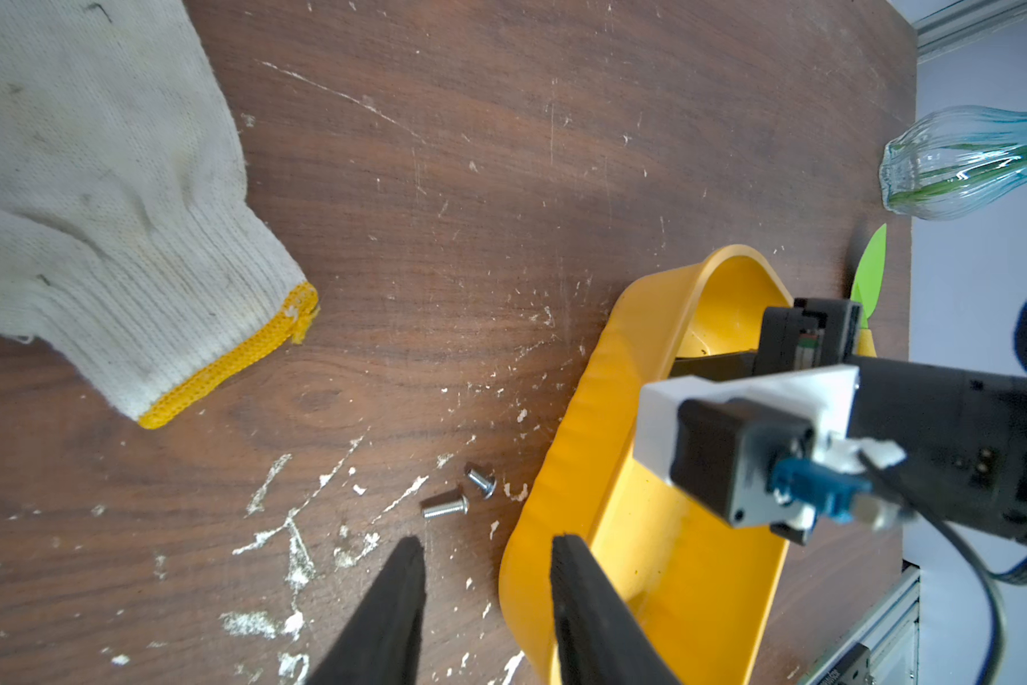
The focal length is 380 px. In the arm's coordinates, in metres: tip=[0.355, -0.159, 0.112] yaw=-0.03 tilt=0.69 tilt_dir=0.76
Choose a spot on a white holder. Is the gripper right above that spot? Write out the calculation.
White holder: pixel (720, 391)
Going straight down, the gripper lands at: (378, 454)
Gap right in the image ≈ 0.076 m
Gap up in the image ≈ 0.035 m
Image right, in the arm's axes = (cos(yaw), sin(yaw)) = (cos(-0.03), sin(-0.03)) = (1.000, -0.030)
Image up, in the arm's axes = (-sin(yaw), cos(yaw)) = (0.030, 1.000)
Move = gap right × image right + gap up × image up = 0.076 × (1.000, -0.030) + 0.035 × (0.030, 1.000) = (0.077, 0.033) m
Target = tip + move = (0.355, -0.159) + (0.077, 0.033) = (0.432, -0.126) m
Distance to move = √(0.077² + 0.033²) = 0.084 m
Lined up (within 0.02 m)? 0.084 ≥ 0.02, so no
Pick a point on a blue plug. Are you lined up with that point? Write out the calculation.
Blue plug: pixel (822, 487)
Going straight down, the gripper lands at: (378, 454)
Gap right in the image ≈ 0.064 m
Gap up in the image ≈ 0.018 m (measured in the arm's xy plane; from this camera angle, the point appears below the landing spot)
Image right, in the arm's axes = (cos(yaw), sin(yaw)) = (cos(-0.03), sin(-0.03)) = (1.000, -0.030)
Image up, in the arm's axes = (-sin(yaw), cos(yaw)) = (0.030, 1.000)
Move = gap right × image right + gap up × image up = 0.064 × (1.000, -0.030) + 0.018 × (0.030, 1.000) = (0.065, 0.016) m
Target = tip + move = (0.355, -0.159) + (0.065, 0.016) = (0.420, -0.143) m
Distance to move = √(0.065² + 0.016²) = 0.067 m
Lined up (within 0.02 m)? 0.067 ≥ 0.02, so no
